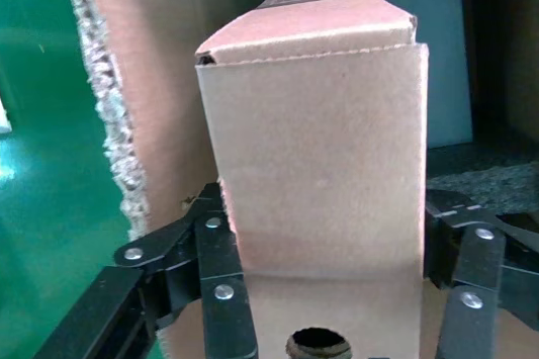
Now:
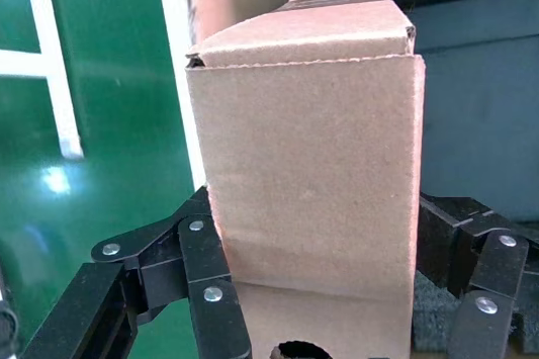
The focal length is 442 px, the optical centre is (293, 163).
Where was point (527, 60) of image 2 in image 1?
out of view
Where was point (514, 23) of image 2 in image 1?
out of view
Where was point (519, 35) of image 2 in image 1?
out of view
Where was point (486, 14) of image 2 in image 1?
out of view
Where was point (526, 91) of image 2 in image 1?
[430, 24]
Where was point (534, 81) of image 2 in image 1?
[436, 13]
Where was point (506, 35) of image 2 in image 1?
out of view
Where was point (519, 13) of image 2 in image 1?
out of view
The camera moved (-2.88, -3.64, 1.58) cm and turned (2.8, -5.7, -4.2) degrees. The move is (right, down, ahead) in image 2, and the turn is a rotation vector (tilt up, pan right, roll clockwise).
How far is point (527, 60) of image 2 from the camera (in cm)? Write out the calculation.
Same point in image 1: out of view, so can't triangulate
Depth ≈ 38.4 cm
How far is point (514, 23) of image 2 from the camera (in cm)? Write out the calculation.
Same point in image 1: out of view, so can't triangulate
Depth ≈ 37.6 cm
